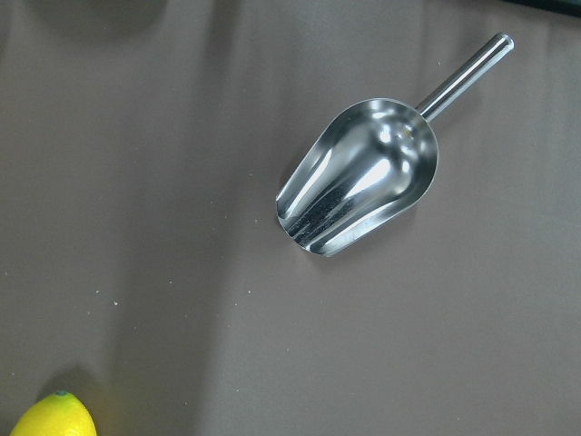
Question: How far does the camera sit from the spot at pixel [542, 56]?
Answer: 15.5 in

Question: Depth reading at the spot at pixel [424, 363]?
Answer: 14.9 in

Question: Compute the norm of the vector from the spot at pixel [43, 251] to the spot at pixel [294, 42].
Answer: 11.6 in

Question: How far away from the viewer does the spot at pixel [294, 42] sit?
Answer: 15.3 in

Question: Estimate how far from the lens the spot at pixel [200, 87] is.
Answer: 15.1 in

